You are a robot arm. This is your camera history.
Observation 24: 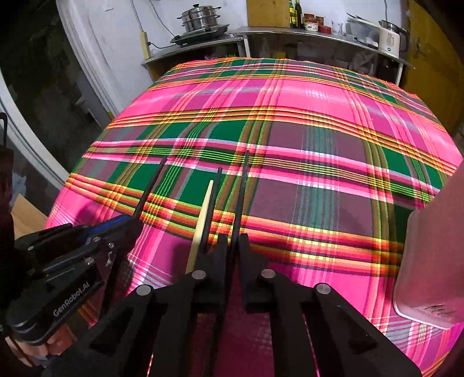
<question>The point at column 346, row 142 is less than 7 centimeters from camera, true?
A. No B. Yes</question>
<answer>A</answer>
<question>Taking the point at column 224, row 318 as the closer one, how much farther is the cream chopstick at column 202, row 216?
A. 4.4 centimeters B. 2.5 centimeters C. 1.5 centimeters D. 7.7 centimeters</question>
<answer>A</answer>
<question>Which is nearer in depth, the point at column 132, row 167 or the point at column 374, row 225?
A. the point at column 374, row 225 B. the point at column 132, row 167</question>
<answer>A</answer>
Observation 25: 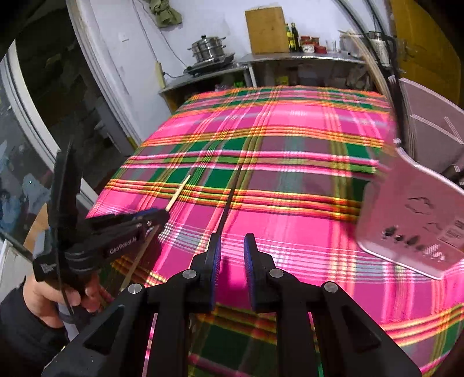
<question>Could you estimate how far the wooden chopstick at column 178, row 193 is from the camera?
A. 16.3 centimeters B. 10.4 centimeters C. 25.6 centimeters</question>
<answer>C</answer>
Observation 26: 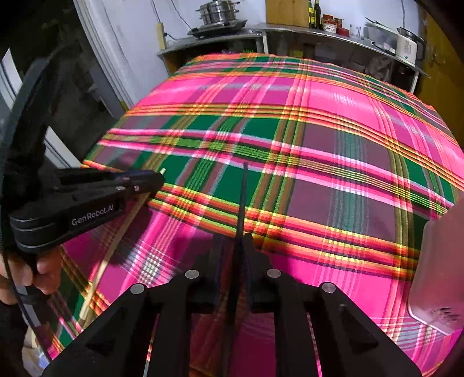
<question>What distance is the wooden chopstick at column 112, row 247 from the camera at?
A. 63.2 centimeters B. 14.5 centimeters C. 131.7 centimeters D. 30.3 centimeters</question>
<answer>B</answer>
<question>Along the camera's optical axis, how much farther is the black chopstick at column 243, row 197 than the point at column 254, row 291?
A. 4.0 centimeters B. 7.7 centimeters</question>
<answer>B</answer>
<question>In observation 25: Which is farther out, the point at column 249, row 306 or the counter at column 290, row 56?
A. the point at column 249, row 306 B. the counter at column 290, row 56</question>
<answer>B</answer>
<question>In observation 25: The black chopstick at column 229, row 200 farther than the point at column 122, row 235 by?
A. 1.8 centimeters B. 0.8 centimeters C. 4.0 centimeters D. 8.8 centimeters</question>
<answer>D</answer>
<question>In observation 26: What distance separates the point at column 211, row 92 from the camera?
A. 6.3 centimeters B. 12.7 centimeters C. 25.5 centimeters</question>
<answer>C</answer>
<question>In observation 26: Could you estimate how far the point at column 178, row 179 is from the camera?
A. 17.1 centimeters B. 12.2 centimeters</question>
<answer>A</answer>
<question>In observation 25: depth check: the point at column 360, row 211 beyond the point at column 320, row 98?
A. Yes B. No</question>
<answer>B</answer>
